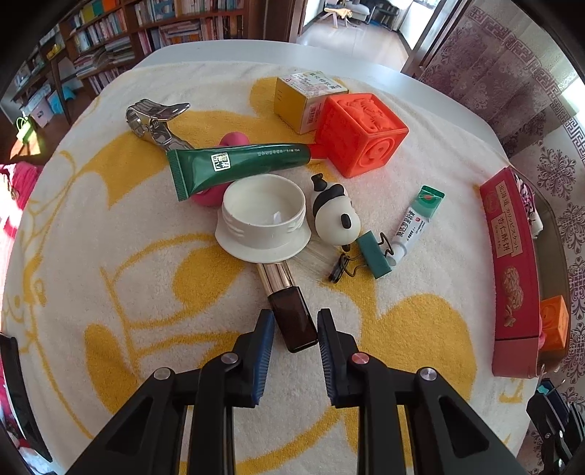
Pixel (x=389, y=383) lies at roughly 6.2 cm from the camera.
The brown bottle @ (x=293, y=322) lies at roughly 12.6 cm from the camera.
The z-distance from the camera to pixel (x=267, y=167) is 13.8 cm.
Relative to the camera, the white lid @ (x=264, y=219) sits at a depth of 12.8 cm.
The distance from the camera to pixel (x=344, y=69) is 25.5 cm.
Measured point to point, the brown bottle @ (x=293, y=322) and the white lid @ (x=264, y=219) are 6.1 cm apart.
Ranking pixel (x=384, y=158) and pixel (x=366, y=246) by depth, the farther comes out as pixel (x=384, y=158).
